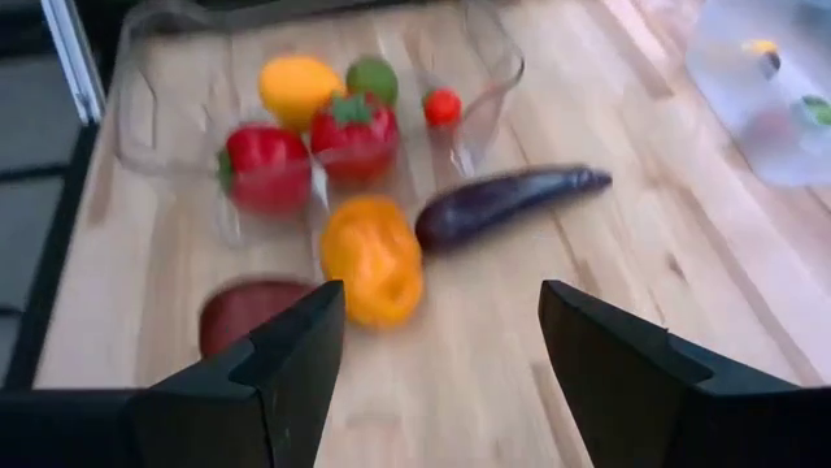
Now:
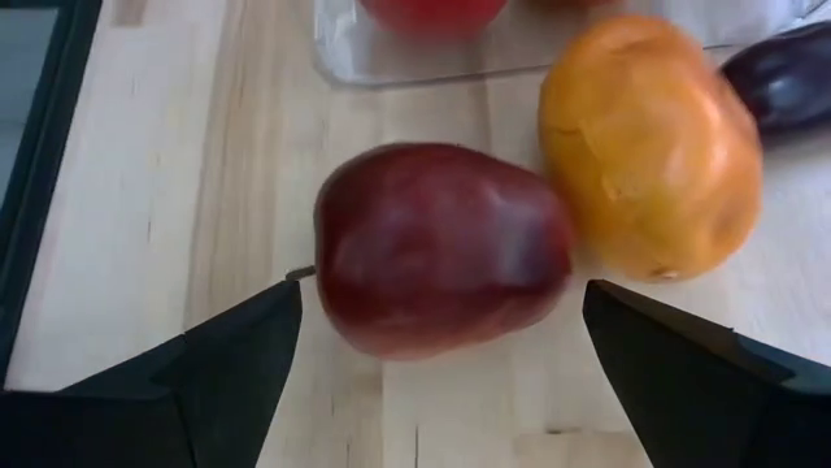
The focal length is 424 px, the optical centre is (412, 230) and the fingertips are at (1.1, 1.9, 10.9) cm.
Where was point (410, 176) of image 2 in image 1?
[241, 300]
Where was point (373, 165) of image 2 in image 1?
[222, 297]
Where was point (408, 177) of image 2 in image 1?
[238, 301]
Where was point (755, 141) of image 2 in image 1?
[409, 254]
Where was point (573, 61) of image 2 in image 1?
[327, 226]
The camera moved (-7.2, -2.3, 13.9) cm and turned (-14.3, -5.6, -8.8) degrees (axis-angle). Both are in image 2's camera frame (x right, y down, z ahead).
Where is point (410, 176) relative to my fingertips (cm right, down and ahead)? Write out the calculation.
Same point in image 1: (241, 300)
Lens distortion: small
With the camera's turn undone = (241, 300) rotated by (14.3, 5.6, 8.8) degrees = (288, 170)
Shift in x = 288 − 410 = -122 px
Pixels from centre = 288 − 412 = -124 px
Depth = (focal length × move right − pixels from centre × move ahead) / shift = (424 × (-7.2) − (-124) × 13.9) / (-122) = (-3052.8 − (-1723.6)) / (-122) = -1329.2 / (-122) = 10.9 cm
Right of the camera = (x − centre x) × depth / focal length = (410 − 412) × 10.9 / 424 = -0.1 cm
Down from the camera = (y − centre y) × depth / focal length = (176 − 230) × 10.9 / 424 = -1.4 cm
Offset = (right, down, depth) − fingertips = (-0.1, -1.4, 10.9) − (1.1, 1.9, 10.9) = (-1.2, -3.3, 0.0) cm
Would the fingertips close on that exact spot? no
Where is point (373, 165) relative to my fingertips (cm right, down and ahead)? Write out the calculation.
Same point in image 1: (222, 297)
Lens distortion: small
With the camera's turn undone = (222, 297) rotated by (14.3, 5.6, 8.8) degrees = (270, 165)
Shift in x = 270 − 373 = -103 px
Pixels from centre = 270 − 412 = -142 px
Depth = (focal length × move right − pixels from centre × move ahead) / shift = (424 × (-7.2) − (-142) × 13.9) / (-103) = (-3052.8 − (-1973.8)) / (-103) = -1079 / (-103) = 10.5 cm
Right of the camera = (x − centre x) × depth / focal length = (373 − 412) × 10.5 / 424 = -1.0 cm
Down from the camera = (y − centre y) × depth / focal length = (165 − 230) × 10.5 / 424 = -1.6 cm
Offset = (right, down, depth) − fingertips = (-1.0, -1.6, 10.5) − (1.1, 1.9, 10.9) = (-2.1, -3.5, -0.4) cm
Would the fingertips close on that exact spot? no
